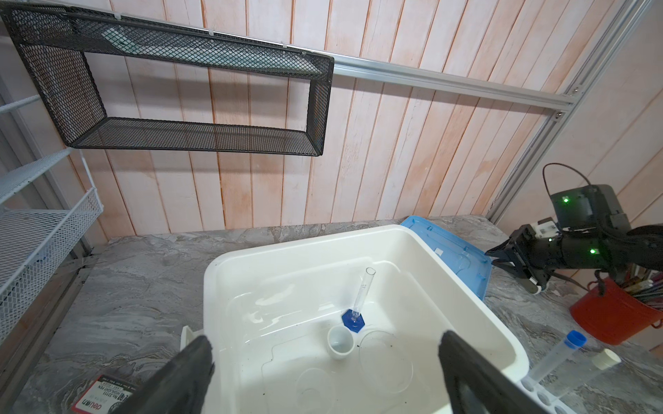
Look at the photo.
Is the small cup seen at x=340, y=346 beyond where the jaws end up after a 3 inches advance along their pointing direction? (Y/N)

Y

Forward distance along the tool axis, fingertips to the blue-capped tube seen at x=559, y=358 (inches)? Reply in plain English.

The blue-capped tube seen at x=559, y=358 lies ahead of the gripper tips, along the gripper axis, by 5.2 inches.

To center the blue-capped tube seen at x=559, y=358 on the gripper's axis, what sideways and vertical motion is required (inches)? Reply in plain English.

The horizontal and vertical correction to target the blue-capped tube seen at x=559, y=358 is 12.6 inches to the right and 8.5 inches down.

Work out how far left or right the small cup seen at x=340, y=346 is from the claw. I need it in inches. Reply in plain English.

To line the gripper up with the small cup seen at x=340, y=346, it needs to move 1.2 inches to the right.

